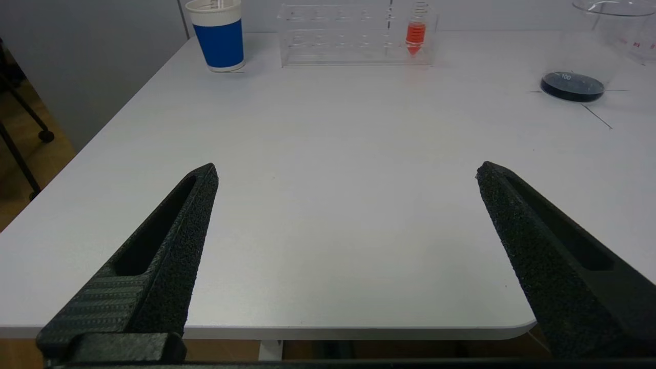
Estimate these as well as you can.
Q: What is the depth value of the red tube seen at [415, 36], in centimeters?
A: About 49.0 centimeters from the camera.
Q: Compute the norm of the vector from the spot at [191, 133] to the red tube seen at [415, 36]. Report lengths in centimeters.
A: About 34.8 centimeters.
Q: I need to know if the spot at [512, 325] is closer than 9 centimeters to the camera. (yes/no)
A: No
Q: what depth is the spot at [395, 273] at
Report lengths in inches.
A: It's 9.2 inches away.
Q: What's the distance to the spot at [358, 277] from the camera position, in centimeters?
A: Approximately 23.2 centimeters.
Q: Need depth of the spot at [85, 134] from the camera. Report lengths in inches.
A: The spot at [85, 134] sits about 36.4 inches away.
